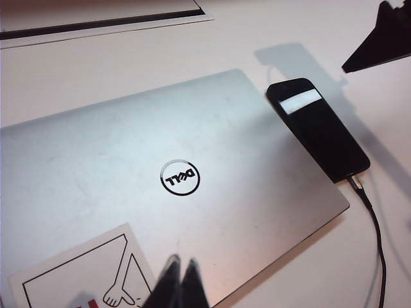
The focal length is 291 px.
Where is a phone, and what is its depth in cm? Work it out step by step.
Location: (318, 129)
Opposite edges: (281, 81), (353, 174)
Size in the image = √((353 − 281)² + (174 − 81)²) = 118 px
True size ≈ 16.5 cm
Depth = focal length × true size ÷ size in the image = 291 × 16.5 ÷ 118 = 40.7 cm
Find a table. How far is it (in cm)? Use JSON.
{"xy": [90, 57], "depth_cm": 36.9}
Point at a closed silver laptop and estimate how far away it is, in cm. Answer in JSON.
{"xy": [160, 192], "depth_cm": 27.5}
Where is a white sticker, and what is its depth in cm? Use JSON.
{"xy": [83, 276], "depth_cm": 22.3}
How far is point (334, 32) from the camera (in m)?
0.57
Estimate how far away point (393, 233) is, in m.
0.35
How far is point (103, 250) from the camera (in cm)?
23.6
